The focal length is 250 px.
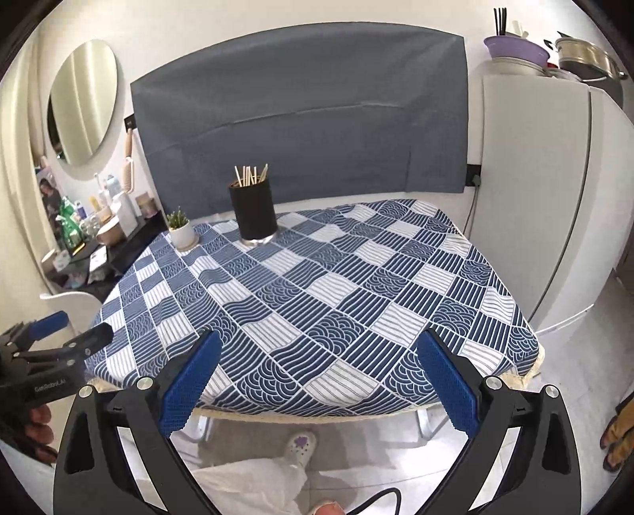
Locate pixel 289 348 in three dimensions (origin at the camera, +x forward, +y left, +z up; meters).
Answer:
(0.360, 0.043, -0.142)

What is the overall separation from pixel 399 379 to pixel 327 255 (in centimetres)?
32.5

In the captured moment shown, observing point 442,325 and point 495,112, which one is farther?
point 495,112

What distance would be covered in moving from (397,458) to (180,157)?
138.3 cm

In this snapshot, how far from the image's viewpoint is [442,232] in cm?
58.7

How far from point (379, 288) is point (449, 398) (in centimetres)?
38.7

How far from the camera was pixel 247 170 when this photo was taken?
61.7 cm

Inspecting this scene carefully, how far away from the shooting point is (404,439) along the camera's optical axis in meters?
0.734

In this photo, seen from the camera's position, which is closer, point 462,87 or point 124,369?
point 124,369

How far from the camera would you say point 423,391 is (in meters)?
0.280

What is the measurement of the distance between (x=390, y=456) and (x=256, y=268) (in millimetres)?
872

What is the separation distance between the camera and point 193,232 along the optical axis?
66.4cm

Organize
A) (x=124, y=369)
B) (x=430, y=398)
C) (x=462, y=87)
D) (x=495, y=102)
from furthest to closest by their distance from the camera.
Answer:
1. (x=462, y=87)
2. (x=495, y=102)
3. (x=124, y=369)
4. (x=430, y=398)

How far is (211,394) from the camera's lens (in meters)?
0.299

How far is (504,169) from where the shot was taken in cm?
59.3

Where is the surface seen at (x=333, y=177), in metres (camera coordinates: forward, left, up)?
(0.777, -0.054, 0.265)

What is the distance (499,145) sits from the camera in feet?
1.926
